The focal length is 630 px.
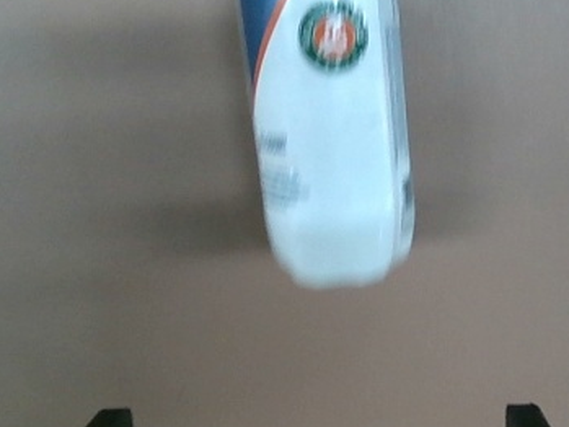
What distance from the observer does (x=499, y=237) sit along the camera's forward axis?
14.00 inches

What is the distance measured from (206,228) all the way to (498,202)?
0.553 feet

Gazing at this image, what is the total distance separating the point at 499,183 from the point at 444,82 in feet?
0.22

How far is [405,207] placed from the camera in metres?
0.30

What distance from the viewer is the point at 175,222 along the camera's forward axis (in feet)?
1.23

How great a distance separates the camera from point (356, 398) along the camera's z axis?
1.313 ft

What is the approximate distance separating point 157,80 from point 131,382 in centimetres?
19.0

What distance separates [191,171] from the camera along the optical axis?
364mm

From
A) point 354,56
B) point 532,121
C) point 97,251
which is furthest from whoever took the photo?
point 97,251

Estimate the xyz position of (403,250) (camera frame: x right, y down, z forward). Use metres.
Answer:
(0.058, 0.018, 0.306)

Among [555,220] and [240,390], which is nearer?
[555,220]

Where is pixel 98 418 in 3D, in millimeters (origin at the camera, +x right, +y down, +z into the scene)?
(-41, 45, 147)

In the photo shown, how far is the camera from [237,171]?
361mm

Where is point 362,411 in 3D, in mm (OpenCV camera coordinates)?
(50, 126, 403)

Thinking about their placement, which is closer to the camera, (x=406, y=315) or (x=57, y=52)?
(x=57, y=52)

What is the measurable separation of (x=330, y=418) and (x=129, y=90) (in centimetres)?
23.4

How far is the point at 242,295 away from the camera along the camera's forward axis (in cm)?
38.5

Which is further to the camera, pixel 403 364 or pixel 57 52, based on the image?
pixel 403 364

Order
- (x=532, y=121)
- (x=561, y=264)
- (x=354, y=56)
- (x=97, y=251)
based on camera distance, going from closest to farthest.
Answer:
(x=354, y=56) → (x=532, y=121) → (x=561, y=264) → (x=97, y=251)

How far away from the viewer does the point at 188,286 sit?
387 mm

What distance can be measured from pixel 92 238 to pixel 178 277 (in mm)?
54

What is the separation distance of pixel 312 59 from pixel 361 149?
4.5 cm

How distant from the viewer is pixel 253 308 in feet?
1.27
